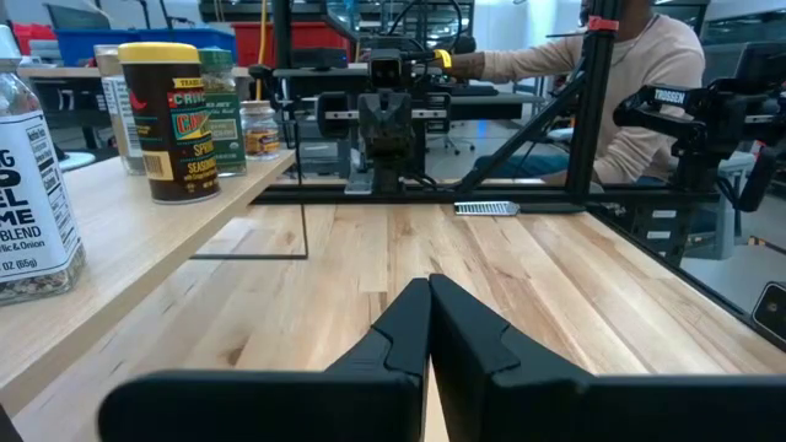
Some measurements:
**If I poke the cap at [135, 53] on its right side, will it slide toward the centre of the photo? Format: JSON**
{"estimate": "no"}

**Holding the gripper still, which way must the cap at [135, 53] be shifted, right or left as the camera sees it, to end up at the gripper? Format: JSON**
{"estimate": "right"}

**When listing objects in order starting from the image's right edge, does the dark-lidded jar at [222, 102] come after or before the gripper? Format: JSON**
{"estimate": "after"}

